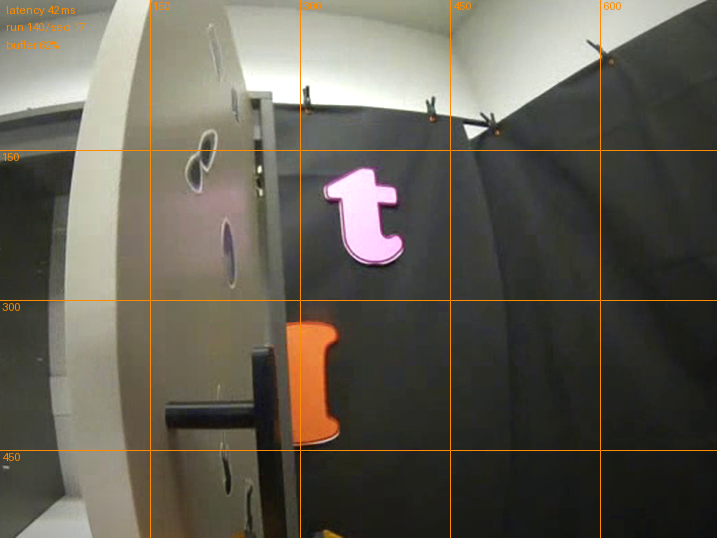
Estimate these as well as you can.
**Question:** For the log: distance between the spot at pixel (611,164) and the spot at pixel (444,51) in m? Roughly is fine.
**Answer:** 1.55 meters

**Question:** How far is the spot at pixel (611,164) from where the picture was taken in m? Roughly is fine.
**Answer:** 0.90 meters

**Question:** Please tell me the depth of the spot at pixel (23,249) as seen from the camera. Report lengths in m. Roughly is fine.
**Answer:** 0.52 meters

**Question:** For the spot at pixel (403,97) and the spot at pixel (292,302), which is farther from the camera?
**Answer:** The spot at pixel (403,97)

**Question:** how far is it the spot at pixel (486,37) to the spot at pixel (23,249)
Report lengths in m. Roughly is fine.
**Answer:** 2.21 meters

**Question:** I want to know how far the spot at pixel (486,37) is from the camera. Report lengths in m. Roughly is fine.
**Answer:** 1.89 meters

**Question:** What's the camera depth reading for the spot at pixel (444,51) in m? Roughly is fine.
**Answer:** 2.07 meters

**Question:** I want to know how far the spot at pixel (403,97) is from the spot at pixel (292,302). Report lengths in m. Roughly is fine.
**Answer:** 1.30 meters

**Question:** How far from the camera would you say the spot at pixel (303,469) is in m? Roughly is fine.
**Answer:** 0.94 meters

